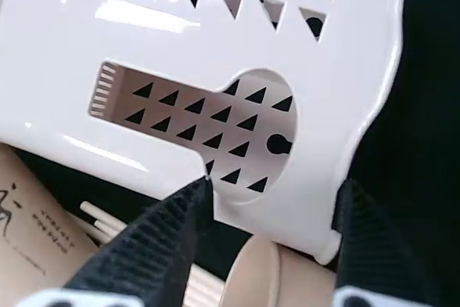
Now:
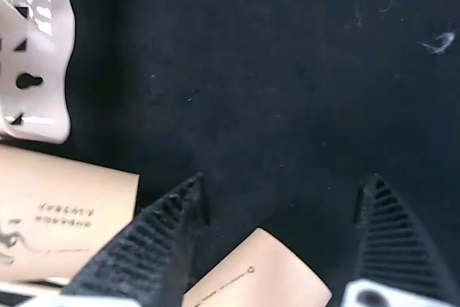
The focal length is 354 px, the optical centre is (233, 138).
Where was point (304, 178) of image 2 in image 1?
out of view
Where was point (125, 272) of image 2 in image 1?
on the gripper
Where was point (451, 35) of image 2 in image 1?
out of view
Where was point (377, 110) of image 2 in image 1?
out of view
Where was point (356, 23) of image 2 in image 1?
out of view
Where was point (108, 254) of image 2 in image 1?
on the gripper
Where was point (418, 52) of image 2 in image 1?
out of view
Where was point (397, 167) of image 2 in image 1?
out of view
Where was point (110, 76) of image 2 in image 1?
[387, 171]
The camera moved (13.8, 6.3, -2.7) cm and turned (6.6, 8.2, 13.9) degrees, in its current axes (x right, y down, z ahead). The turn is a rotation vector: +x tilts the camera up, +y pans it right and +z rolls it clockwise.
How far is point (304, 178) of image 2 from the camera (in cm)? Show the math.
In image 1: out of view, so can't triangulate
Depth ≈ 22.5 cm
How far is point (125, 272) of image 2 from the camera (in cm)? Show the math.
In image 1: it moves with the camera, so can't triangulate
Depth ≈ 8.8 cm
